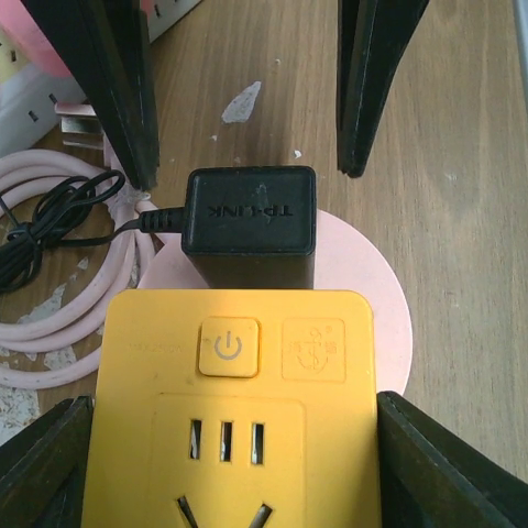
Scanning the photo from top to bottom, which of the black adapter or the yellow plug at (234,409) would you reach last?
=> the yellow plug
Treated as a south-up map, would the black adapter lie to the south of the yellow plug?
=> yes
